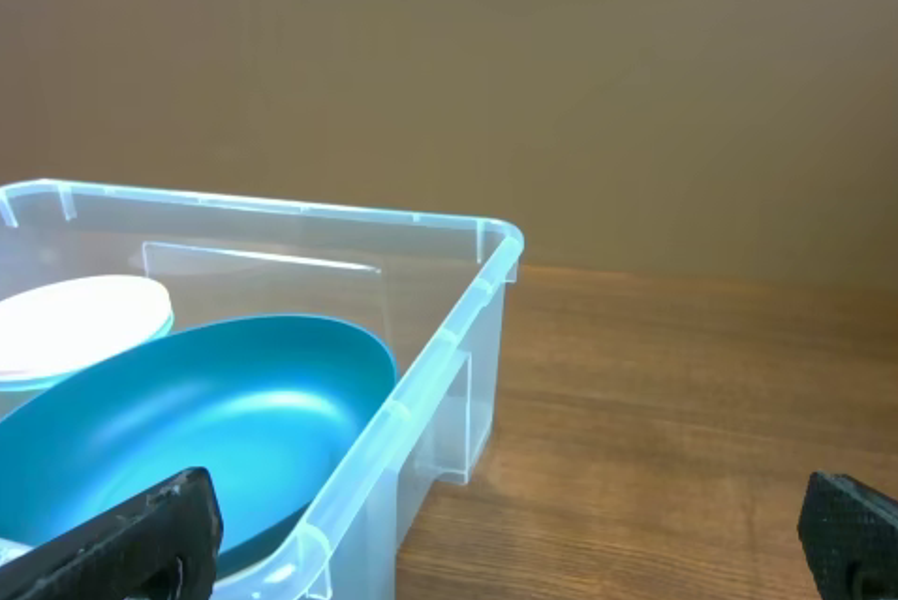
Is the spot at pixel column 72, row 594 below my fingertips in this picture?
yes
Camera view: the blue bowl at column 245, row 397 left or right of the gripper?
left
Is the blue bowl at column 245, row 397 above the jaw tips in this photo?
yes
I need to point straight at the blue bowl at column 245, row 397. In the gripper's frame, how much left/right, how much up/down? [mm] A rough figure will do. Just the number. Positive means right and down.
-175, 153
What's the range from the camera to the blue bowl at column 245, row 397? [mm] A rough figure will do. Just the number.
375
